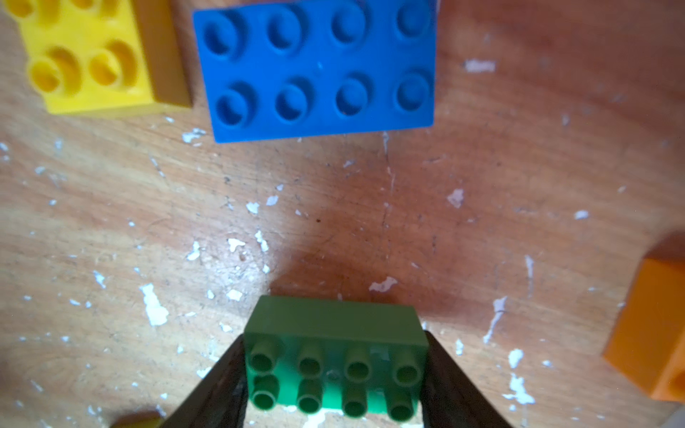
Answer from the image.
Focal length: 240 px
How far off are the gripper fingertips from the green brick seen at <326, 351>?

18 mm.

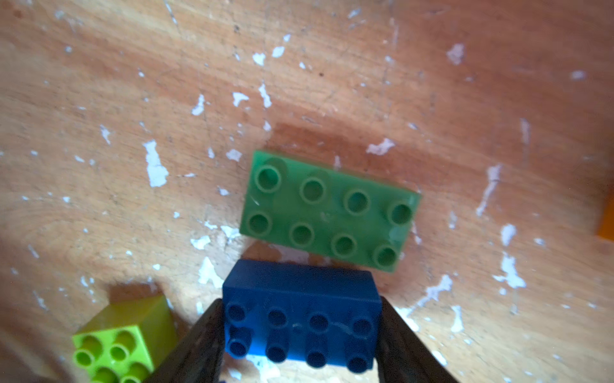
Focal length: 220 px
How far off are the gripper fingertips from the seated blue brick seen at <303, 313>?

9 mm.

